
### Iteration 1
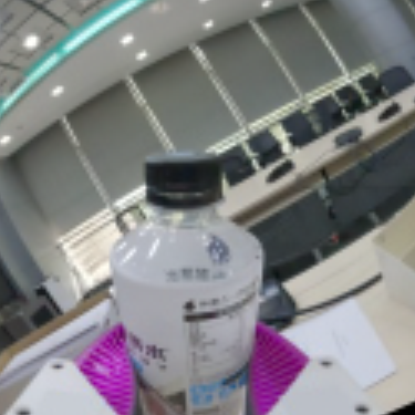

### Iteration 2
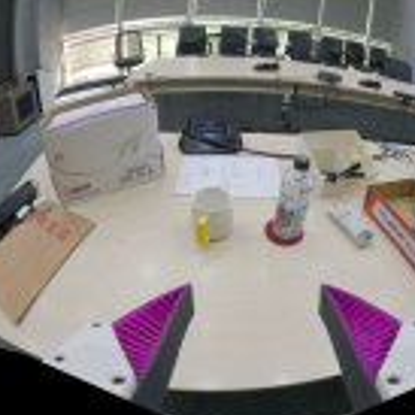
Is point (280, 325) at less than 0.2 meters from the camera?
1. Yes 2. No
2.
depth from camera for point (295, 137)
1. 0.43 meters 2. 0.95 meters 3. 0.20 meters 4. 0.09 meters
2.
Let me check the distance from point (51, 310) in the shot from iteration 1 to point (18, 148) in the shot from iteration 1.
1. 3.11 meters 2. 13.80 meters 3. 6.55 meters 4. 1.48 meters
1.
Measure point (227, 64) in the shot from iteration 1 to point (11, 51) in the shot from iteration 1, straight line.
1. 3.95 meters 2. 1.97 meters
1.
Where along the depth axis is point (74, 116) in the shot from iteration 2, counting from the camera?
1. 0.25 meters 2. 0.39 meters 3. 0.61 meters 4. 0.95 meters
3.
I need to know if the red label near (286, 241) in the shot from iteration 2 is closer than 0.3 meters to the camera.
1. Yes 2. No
2.
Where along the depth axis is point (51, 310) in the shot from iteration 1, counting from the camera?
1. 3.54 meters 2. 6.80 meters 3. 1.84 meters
1.
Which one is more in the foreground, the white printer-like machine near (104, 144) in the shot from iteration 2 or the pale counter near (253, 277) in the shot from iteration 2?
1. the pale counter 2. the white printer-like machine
1.
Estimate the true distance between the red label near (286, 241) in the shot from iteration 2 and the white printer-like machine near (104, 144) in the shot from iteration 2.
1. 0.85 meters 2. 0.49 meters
2.
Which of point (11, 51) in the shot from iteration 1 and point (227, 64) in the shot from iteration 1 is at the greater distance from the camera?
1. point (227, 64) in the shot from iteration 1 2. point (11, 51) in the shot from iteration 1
1.
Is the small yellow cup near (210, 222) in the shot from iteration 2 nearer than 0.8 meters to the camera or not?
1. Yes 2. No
1.
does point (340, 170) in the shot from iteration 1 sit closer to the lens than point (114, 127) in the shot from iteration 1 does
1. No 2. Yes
2.
